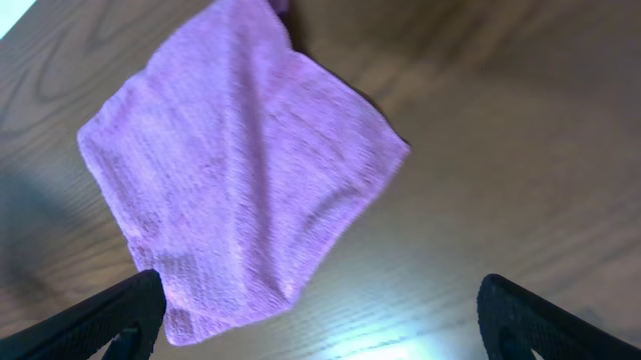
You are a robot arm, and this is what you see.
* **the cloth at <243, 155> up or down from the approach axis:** down
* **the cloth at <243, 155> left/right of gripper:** left
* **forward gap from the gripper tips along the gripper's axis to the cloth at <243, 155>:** 7.8in
